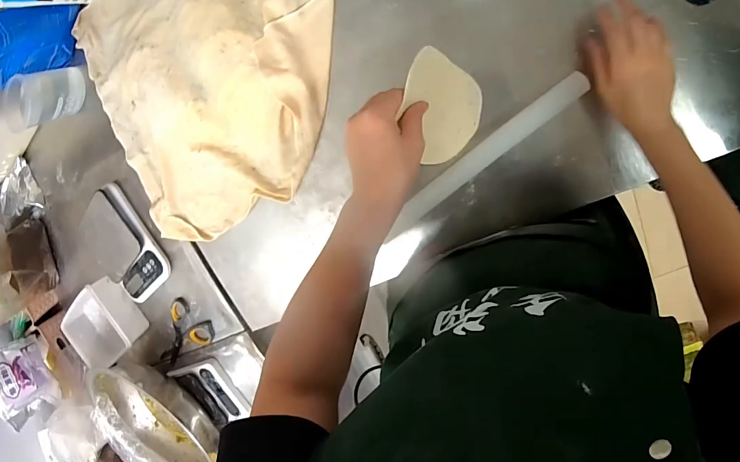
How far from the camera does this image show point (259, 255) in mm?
622

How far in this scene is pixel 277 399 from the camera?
0.341 meters

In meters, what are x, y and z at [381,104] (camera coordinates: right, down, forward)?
(0.009, -0.117, 0.375)

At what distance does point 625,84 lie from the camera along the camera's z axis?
0.329 meters

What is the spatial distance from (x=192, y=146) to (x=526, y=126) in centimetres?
44.2

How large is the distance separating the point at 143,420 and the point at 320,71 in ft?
2.802

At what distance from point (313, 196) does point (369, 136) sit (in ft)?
0.710

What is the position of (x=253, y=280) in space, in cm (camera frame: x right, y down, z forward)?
(-18.4, 7.4, 64.1)

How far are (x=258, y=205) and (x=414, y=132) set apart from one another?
0.948ft

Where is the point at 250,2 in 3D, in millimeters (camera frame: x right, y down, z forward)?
(-160, -306, 481)

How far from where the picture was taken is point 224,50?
487 millimetres

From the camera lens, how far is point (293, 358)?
0.344 m

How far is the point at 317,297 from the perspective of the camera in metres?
0.354

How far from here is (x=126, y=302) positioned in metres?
0.692

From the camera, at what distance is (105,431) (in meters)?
0.748

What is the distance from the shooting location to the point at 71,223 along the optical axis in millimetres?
733

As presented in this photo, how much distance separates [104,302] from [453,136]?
0.649 metres
